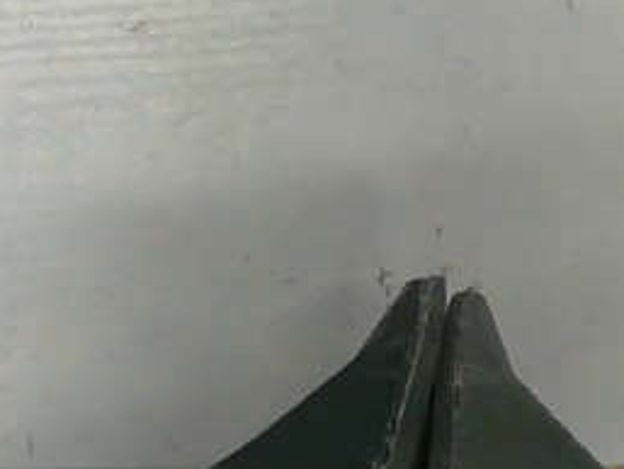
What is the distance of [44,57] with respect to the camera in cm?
18.7

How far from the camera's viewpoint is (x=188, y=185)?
192 millimetres

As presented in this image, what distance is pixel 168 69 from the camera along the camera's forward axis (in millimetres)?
190

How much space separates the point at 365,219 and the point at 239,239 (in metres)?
0.026

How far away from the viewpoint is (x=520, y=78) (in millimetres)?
199

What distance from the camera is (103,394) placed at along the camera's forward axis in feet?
0.637

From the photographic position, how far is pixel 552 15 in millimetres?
198

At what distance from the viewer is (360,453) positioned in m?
0.084

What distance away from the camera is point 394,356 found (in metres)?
0.112

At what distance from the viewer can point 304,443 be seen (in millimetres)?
87

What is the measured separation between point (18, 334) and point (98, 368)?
0.016 meters

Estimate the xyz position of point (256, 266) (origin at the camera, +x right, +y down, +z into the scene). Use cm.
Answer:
(-1.1, 0.6, 19.6)

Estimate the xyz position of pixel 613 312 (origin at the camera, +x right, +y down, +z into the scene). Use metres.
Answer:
(0.067, 0.018, 0.206)

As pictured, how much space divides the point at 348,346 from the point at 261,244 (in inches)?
1.09

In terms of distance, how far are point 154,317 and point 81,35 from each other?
5.5cm

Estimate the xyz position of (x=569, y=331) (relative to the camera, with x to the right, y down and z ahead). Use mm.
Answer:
(56, 22, 205)

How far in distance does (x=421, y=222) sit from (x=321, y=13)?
0.047 m

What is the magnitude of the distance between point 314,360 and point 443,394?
3.98 inches
